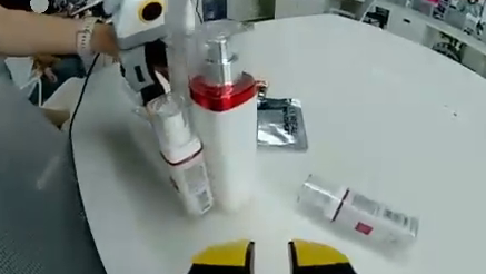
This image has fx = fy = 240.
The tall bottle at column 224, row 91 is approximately 4.4cm in width.
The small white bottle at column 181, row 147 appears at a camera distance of 15.3cm.
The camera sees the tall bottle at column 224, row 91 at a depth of 14.2cm.
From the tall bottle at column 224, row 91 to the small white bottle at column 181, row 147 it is 4.9cm.
